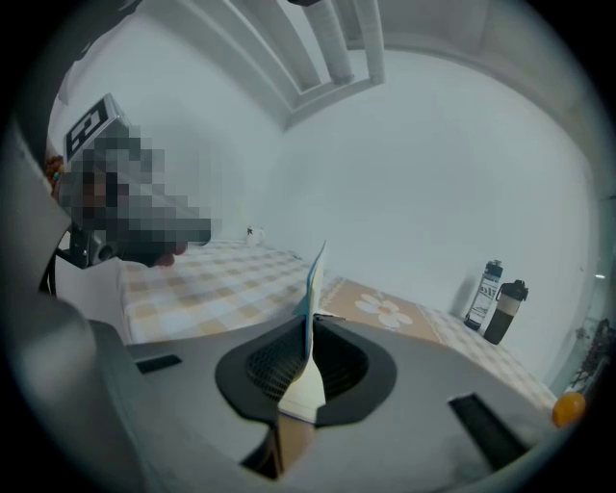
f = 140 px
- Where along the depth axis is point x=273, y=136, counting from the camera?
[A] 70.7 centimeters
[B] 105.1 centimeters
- [A] 70.7 centimeters
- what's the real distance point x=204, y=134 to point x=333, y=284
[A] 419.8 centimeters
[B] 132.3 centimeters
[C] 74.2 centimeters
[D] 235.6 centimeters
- [C] 74.2 centimeters
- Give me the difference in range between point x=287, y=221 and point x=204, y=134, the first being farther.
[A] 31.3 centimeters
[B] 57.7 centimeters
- [A] 31.3 centimeters
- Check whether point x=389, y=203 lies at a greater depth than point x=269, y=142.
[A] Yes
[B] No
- [B] No
